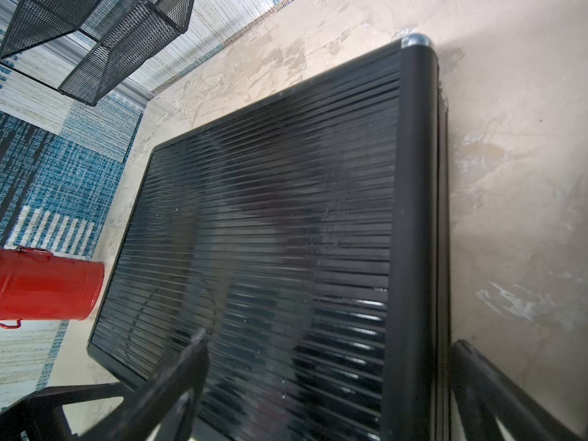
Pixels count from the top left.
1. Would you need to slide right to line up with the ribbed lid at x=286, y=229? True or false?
False
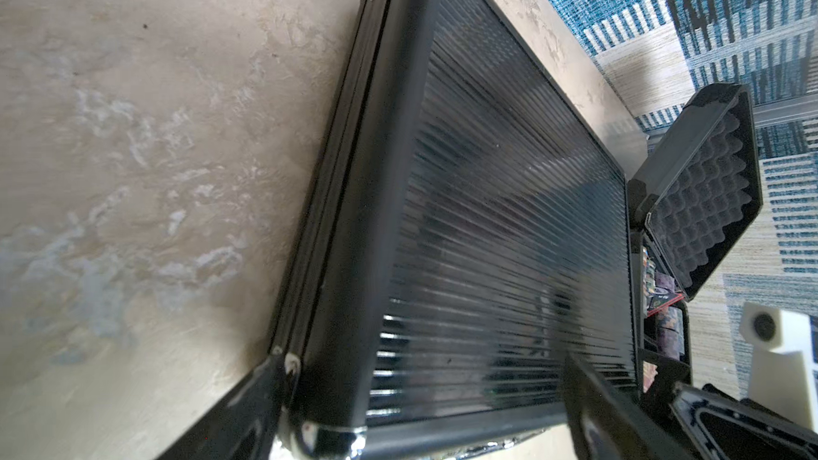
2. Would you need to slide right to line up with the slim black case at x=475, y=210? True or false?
True
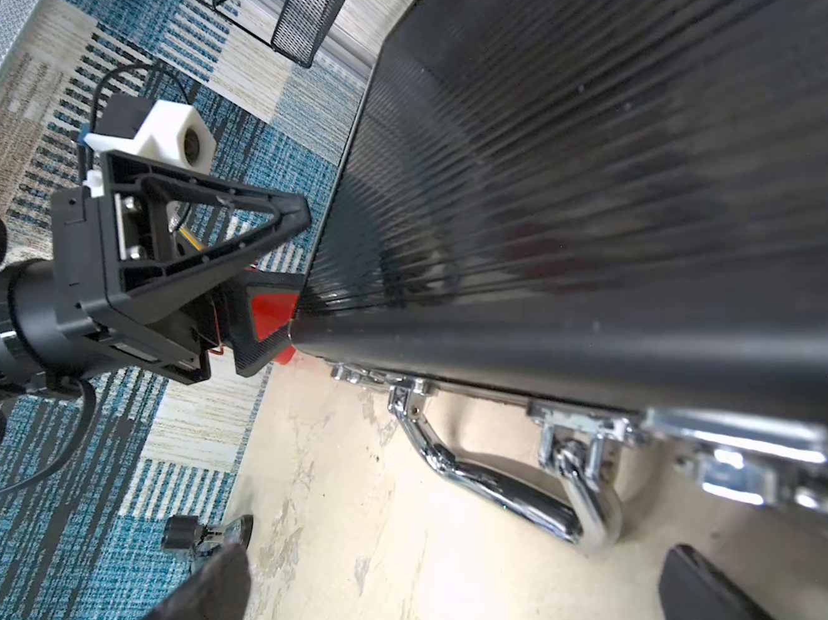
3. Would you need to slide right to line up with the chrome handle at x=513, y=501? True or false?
True
